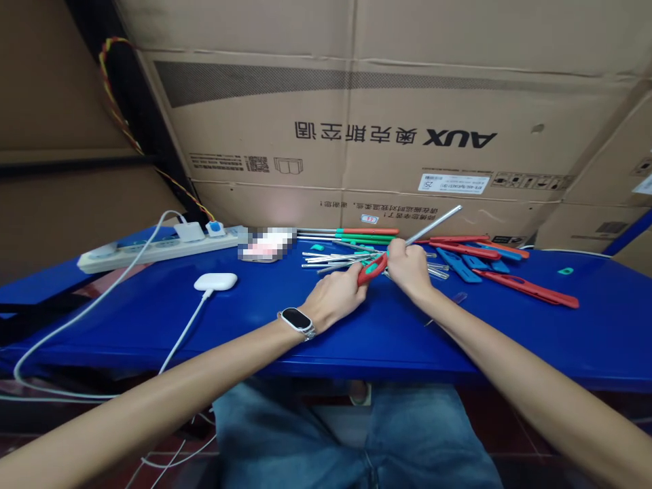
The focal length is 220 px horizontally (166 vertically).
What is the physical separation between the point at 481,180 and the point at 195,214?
68.6cm

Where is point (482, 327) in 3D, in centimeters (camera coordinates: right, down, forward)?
(18.6, 13.0, 23.7)

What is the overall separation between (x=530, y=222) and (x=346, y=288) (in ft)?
1.741

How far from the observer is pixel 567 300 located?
1.113 feet

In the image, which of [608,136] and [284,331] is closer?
[284,331]

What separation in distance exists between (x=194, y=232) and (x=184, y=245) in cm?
4.1

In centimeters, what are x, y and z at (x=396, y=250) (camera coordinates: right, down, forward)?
(10.4, 1.2, 30.7)

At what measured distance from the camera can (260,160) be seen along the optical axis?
1.590 feet

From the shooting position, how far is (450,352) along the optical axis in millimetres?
300

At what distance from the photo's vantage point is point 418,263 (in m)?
0.296

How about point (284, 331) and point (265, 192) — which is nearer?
point (284, 331)

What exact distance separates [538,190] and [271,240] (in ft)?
2.031

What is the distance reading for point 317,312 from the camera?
291 mm

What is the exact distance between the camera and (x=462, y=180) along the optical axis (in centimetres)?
43.5

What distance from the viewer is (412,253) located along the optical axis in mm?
307

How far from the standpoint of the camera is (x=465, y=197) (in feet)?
1.514

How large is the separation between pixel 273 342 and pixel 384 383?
0.275 meters

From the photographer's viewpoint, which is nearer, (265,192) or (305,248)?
(265,192)

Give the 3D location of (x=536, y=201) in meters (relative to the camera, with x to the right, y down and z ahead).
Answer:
(0.486, -0.132, 0.446)

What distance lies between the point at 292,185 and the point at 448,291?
1.486ft

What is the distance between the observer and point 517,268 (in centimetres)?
45.9
